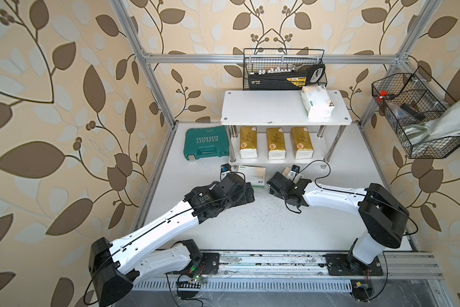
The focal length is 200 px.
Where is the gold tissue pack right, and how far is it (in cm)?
(303, 147), 93.5 cm
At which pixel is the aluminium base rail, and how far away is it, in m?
(237, 271), 0.740 m
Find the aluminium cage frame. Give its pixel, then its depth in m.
(152, 62), 0.966 m
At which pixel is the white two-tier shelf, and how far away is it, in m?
(263, 110), 0.796 m
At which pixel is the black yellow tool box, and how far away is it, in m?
(292, 77), 0.819 m
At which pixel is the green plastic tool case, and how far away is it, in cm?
(207, 141), 107.0 cm
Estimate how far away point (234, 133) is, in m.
1.06
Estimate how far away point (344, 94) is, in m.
1.10
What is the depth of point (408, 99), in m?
0.86
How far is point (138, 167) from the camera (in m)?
0.95
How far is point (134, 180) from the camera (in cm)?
90.6
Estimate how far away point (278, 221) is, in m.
0.86
